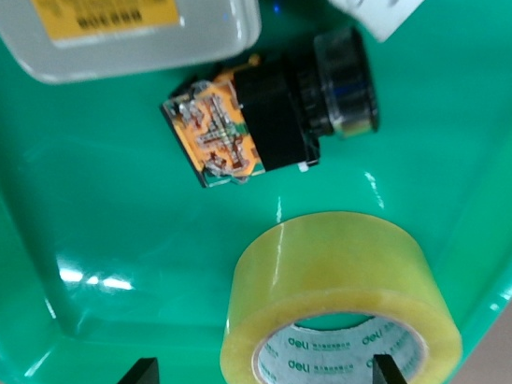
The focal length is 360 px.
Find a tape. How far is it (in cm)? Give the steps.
Position in the image: (350, 269)
Endpoints: (221, 361), (431, 278)
Size in the image = √((431 − 221)² + (361 − 278)²) = 226 px
Physical size ≈ 10.4 cm
Distance from the camera = focal length × physical size ÷ size in the image = 360 × 10.4 ÷ 226 = 16.6 cm
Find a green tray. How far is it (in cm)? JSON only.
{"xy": [473, 163], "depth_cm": 15.4}
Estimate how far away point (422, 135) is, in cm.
14.5
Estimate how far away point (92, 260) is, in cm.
18.6
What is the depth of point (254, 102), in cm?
10.6
